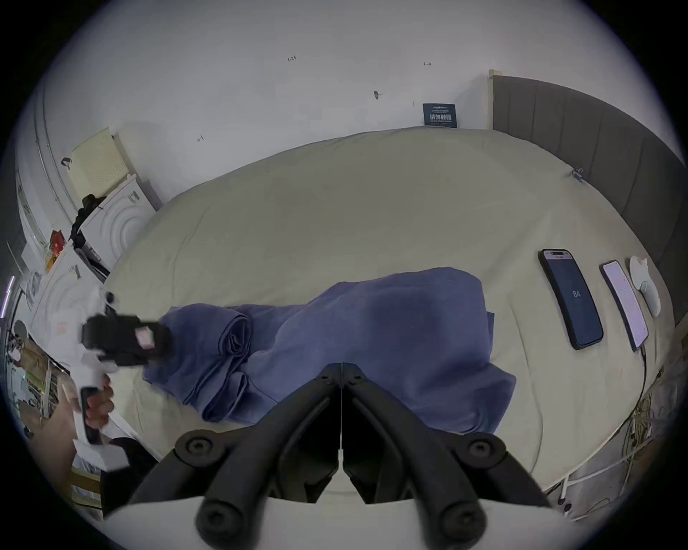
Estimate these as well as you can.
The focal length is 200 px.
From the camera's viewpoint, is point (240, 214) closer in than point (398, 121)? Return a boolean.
True
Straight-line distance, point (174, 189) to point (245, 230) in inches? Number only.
51.5
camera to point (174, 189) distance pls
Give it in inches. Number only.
40.8
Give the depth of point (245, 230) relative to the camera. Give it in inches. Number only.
15.1
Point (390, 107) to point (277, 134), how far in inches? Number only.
23.0
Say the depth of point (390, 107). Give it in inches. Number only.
29.4
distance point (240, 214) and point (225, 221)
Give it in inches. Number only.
1.7
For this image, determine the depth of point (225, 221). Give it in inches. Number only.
17.5
